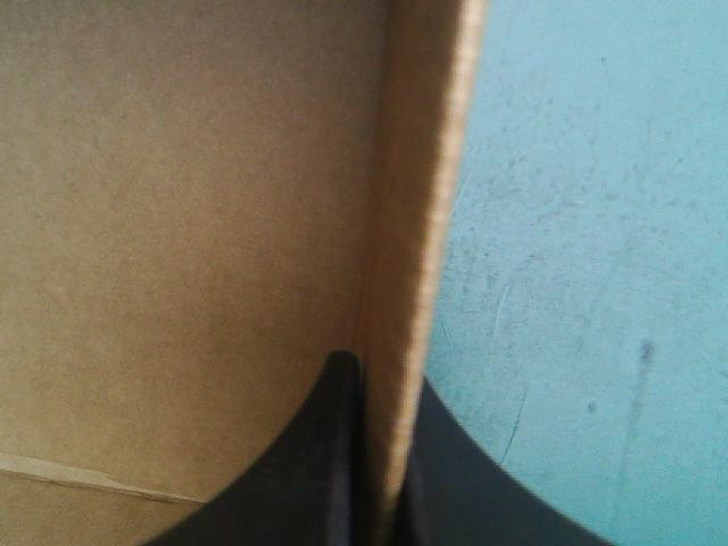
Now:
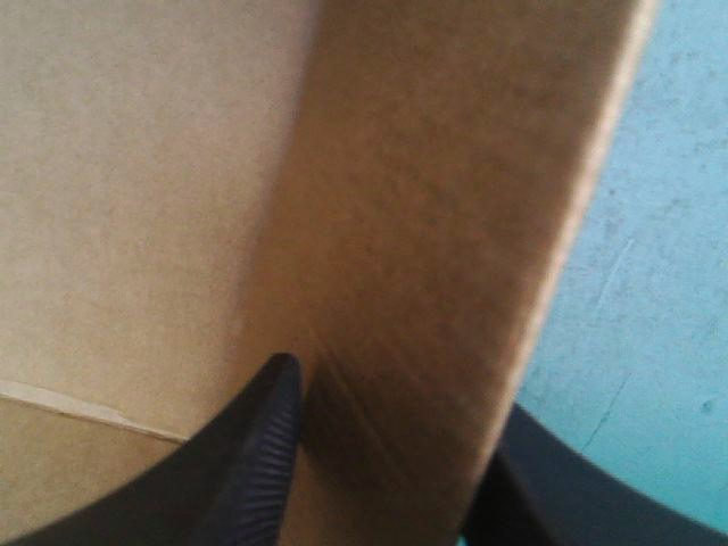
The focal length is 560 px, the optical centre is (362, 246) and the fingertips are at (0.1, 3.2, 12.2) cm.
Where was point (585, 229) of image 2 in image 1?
[472, 283]
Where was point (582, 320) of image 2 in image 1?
[484, 350]
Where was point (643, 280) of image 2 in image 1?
[522, 315]
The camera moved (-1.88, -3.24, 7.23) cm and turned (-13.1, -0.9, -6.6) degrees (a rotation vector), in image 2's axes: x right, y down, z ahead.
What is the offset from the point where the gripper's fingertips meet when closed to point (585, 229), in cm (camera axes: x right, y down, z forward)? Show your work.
Match in image 1: (472, 283)
Lens distortion: small
Corrected for the turn = (472, 283) rotated by (13.1, 0.9, 6.6) degrees = (485, 167)
Shift in x = 485 - 585 = -100 px
Pixels from centre = 485 - 362 = 123 px
Depth = (focal length * move right - pixels from centre * move ahead) / shift = (560 * (-1.88) - 123 * 7.23) / (-100) = (-1052.8 - 889.29) / (-100) = -1942.09 / (-100) = 19.4 cm
Right of the camera = (x - centre x) * depth / focal length = (585 - 362) * 19.4 / 560 = 7.7 cm
Down from the camera = (y - centre y) * depth / focal length = (229 - 246) * 19.4 / 560 = -0.6 cm
From the fingertips = (right, down, depth) - fingertips = (7.7, -0.6, 19.4) - (0.1, 3.2, 12.2) = (7.6, -3.8, 7.2) cm
Between the fingers? no
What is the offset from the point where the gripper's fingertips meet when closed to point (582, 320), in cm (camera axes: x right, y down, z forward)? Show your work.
Match in image 1: (484, 350)
Lens distortion: small
Corrected for the turn = (484, 350) rotated by (13.1, 0.9, 6.6) degrees = (486, 235)
Shift in x = 486 - 582 = -96 px
Pixels from centre = 486 - 362 = 124 px
Depth = (focal length * move right - pixels from centre * move ahead) / shift = (560 * (-1.88) - 124 * 7.23) / (-96) = (-1052.8 - 896.52) / (-96) = -1949.32 / (-96) = 20.3 cm
Right of the camera = (x - centre x) * depth / focal length = (582 - 362) * 20.3 / 560 = 8.0 cm
Down from the camera = (y - centre y) * depth / focal length = (320 - 246) * 20.3 / 560 = 2.7 cm
From the fingertips = (right, down, depth) - fingertips = (8.0, 2.7, 20.3) - (0.1, 3.2, 12.2) = (7.9, -0.5, 8.1) cm
Between the fingers? no
